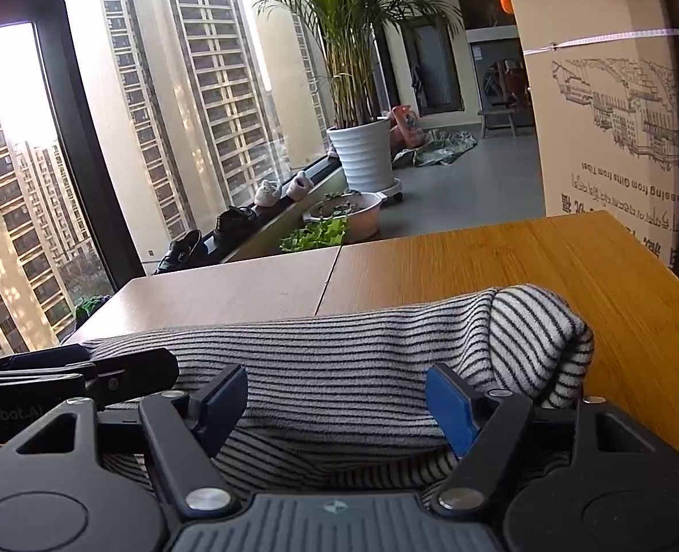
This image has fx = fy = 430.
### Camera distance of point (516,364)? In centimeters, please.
13.2

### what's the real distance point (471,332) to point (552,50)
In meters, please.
0.863

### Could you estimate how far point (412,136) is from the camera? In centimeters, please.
330.9

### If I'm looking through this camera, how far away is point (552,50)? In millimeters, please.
734

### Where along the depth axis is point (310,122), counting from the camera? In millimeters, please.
2764

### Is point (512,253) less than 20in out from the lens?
Yep

